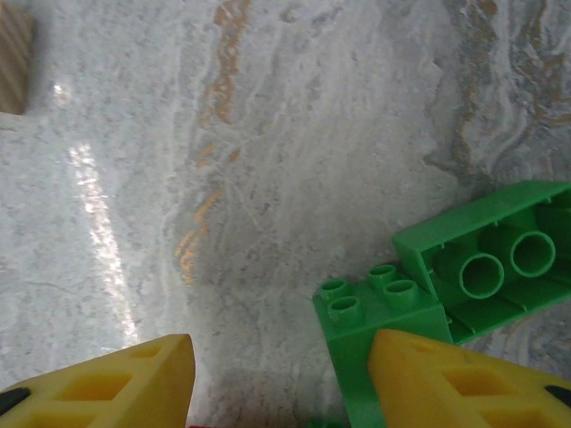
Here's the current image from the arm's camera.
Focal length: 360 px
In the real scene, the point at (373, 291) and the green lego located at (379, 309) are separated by 0.013 metres, point to point.
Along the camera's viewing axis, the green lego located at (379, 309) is 0.099 metres out.
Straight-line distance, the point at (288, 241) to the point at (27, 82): 0.095 metres.
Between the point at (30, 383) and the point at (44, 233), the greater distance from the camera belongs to the point at (44, 233).
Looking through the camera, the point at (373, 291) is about 0.111 metres away.
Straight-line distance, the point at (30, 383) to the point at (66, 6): 0.105 metres.
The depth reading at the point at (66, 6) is 0.108 metres.
